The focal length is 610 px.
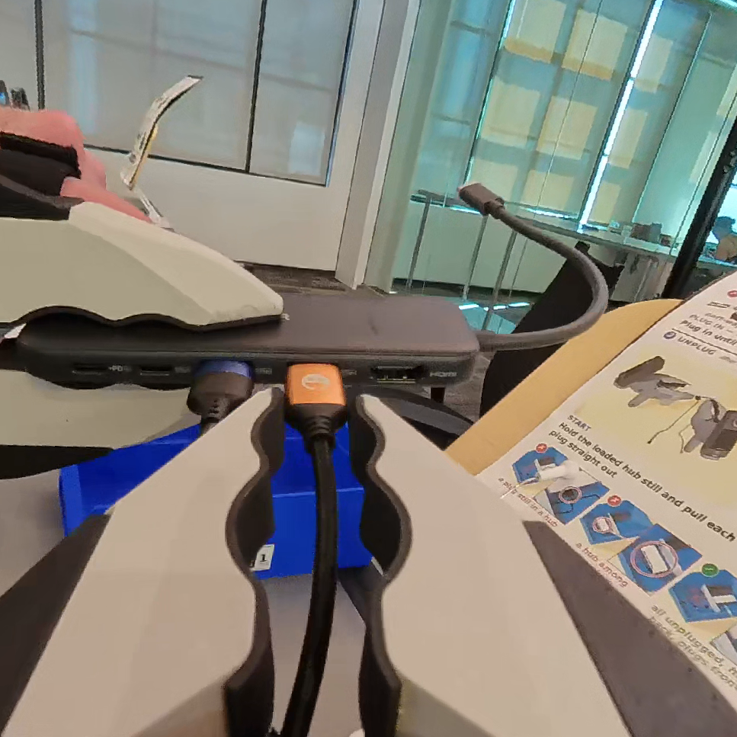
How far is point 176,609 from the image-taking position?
73 millimetres

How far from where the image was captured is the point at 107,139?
4.732 m

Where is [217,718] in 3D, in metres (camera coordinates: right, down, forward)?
(-0.017, 0.039, 0.062)

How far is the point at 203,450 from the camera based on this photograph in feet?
0.349

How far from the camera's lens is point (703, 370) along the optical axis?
1.198 ft

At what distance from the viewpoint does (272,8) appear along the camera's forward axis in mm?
4981

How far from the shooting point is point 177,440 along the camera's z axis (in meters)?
0.652

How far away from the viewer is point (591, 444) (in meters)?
0.365

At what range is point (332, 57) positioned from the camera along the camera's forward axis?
5.290 metres

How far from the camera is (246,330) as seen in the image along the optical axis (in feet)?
0.538
